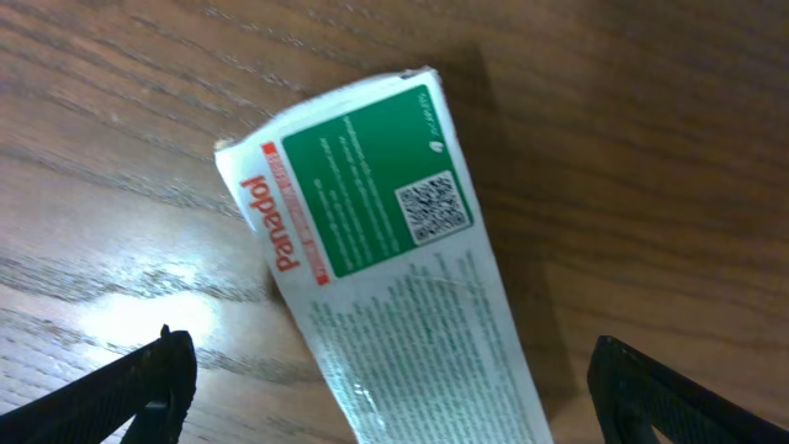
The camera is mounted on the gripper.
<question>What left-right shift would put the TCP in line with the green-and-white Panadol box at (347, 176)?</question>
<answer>1.0 cm left</answer>
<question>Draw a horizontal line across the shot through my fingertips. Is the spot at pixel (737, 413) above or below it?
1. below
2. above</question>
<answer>1.</answer>
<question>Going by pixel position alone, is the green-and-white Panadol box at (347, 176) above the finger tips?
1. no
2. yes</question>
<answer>2.</answer>
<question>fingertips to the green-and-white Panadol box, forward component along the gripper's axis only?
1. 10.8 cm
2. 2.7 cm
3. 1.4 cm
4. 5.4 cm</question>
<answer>3.</answer>
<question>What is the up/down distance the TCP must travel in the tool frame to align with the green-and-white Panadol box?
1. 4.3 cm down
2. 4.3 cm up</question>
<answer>2.</answer>
